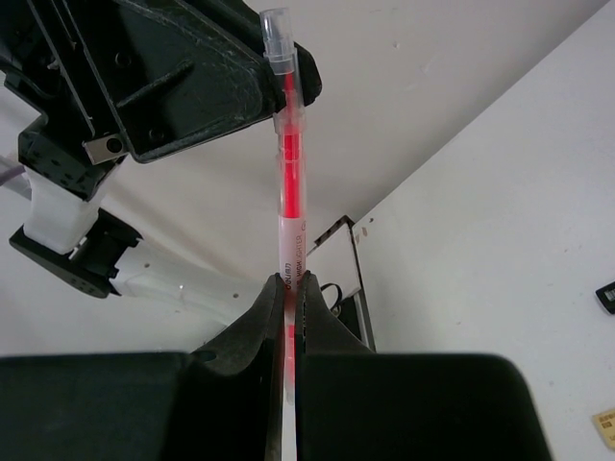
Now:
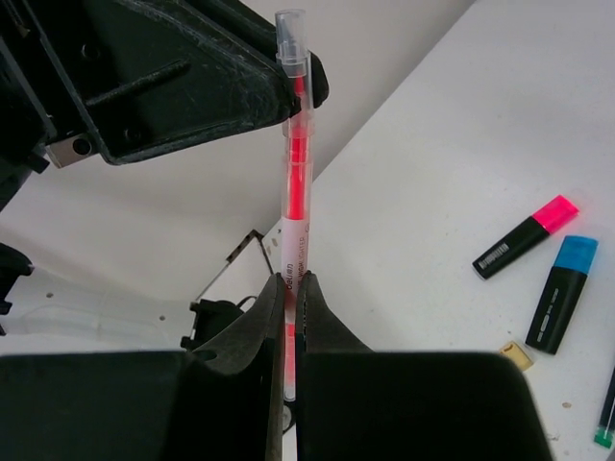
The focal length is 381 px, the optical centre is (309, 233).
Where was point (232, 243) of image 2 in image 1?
[322, 226]
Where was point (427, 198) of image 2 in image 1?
[546, 203]
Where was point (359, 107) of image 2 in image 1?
[479, 92]
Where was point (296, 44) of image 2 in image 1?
moved
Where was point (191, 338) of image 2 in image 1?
hidden
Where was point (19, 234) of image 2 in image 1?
[136, 195]
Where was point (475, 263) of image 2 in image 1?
[598, 292]
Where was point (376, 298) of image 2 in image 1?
[465, 309]
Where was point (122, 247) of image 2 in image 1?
[220, 217]
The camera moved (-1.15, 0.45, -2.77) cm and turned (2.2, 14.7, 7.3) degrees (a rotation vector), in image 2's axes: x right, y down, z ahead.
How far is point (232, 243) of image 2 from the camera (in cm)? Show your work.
Match in image 1: (322, 226)
Lens distortion: small
With the camera's turn undone = (322, 226) rotated by (-2.2, -14.7, -7.3) degrees = (223, 245)
Disparity in x = 223 - 232 = -9 px, too small to triangulate
Depth ≈ 79.3 cm
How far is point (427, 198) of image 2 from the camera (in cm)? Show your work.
Match in image 1: (546, 203)
Lens distortion: small
With the camera's turn undone = (546, 203) rotated by (-2.2, -14.7, -7.3) degrees = (423, 200)
Disparity in x = 423 - 427 = -4 px, too small to triangulate
Depth ≈ 49.6 cm
